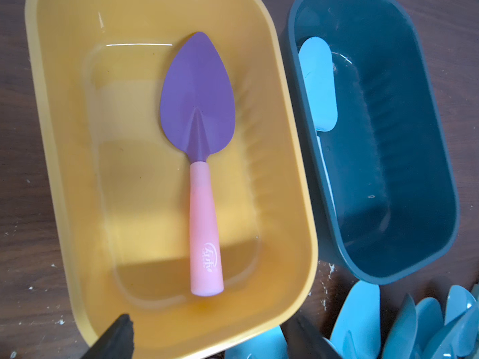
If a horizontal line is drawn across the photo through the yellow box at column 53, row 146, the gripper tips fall below it.
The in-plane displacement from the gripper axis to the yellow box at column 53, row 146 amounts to 8.8 centimetres left and 4.8 centimetres up.
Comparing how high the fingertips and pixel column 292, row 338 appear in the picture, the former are higher.
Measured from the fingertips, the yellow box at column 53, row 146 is 11.7 centimetres away.
